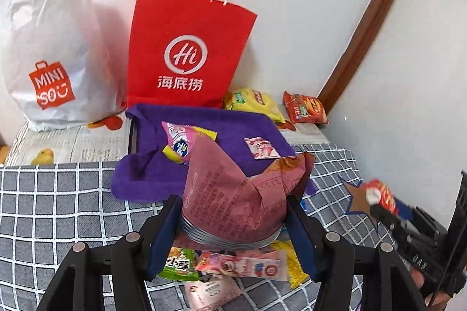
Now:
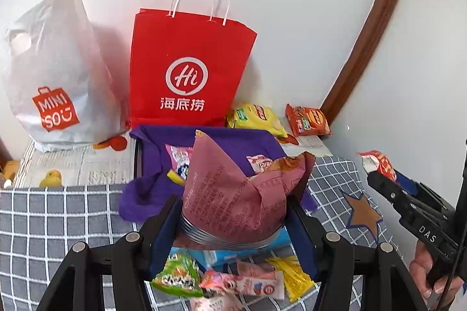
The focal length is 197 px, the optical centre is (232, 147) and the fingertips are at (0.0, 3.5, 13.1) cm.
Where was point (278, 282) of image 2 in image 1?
[281, 262]
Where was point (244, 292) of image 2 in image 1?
[244, 275]
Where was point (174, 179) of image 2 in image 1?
[170, 156]
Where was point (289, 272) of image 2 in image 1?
[290, 254]
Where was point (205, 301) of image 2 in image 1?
[201, 285]
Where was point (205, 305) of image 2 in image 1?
[201, 290]
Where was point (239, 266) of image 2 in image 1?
[238, 250]
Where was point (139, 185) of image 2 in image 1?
[133, 161]
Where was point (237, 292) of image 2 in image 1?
[235, 274]
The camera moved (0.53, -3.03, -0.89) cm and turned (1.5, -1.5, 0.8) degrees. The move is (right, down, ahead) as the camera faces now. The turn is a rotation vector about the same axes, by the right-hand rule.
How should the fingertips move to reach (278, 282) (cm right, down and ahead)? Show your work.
In image 1: (281, 262)
Lens distortion: too large to triangulate
Depth by eye ≈ 19.0 cm
Right of the camera ≈ 5.6 cm
Down from the camera ≈ 16.2 cm
From the fingertips = (right, down, depth) - fingertips = (5.6, 16.2, 19.0) - (0.0, 3.5, 13.1) = (5.6, 12.7, 5.9) cm
Would the fingertips close on that exact spot? no
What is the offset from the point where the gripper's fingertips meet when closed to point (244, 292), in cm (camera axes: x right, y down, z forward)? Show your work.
In image 1: (244, 275)
Lens distortion: too large to triangulate
Depth by eye ≈ 19.5 cm
Right of the camera ≈ 1.6 cm
Down from the camera ≈ 18.1 cm
From the fingertips = (right, down, depth) - fingertips = (1.6, 18.1, 19.5) - (0.0, 3.5, 13.1) = (1.6, 14.6, 6.4) cm
Would the fingertips close on that exact spot? no
